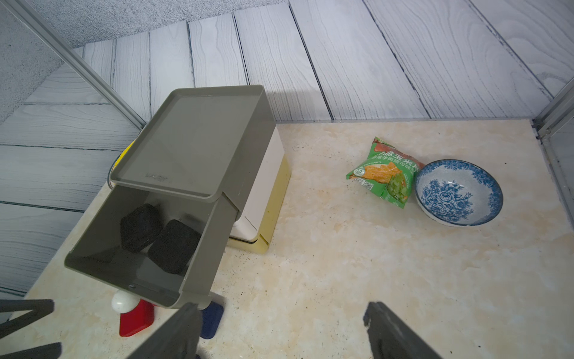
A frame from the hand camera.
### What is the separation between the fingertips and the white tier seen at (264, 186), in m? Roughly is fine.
0.27

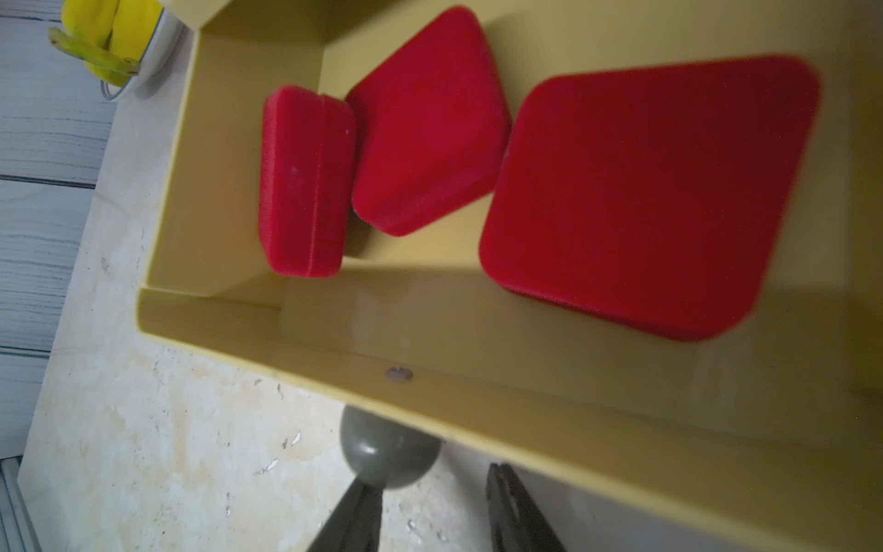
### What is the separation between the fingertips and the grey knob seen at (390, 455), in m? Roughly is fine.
0.03

